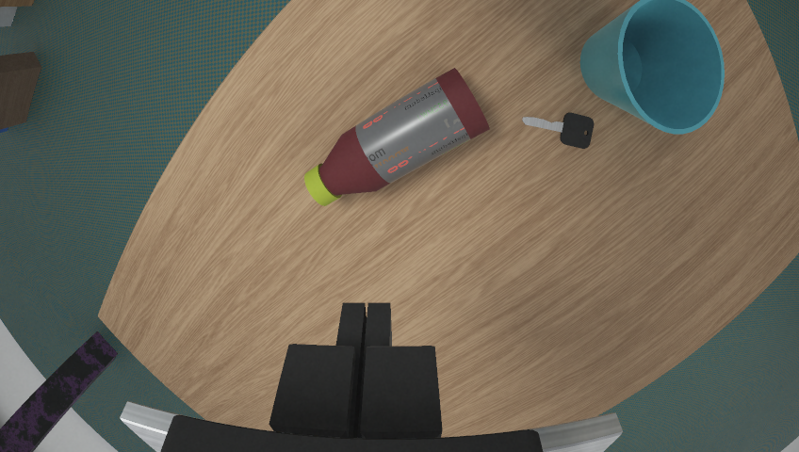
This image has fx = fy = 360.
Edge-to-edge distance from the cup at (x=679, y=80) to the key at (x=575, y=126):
1.8 cm
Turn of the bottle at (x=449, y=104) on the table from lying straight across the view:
31 deg
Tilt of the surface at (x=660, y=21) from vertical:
8 deg
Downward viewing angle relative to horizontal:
67 deg
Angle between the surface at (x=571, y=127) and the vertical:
90 deg
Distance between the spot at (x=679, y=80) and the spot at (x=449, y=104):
16.9 cm
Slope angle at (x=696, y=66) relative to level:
82 deg
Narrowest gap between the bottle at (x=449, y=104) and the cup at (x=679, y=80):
8.3 cm
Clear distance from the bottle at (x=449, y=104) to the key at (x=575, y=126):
3.2 cm
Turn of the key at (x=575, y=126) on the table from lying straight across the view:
6 deg
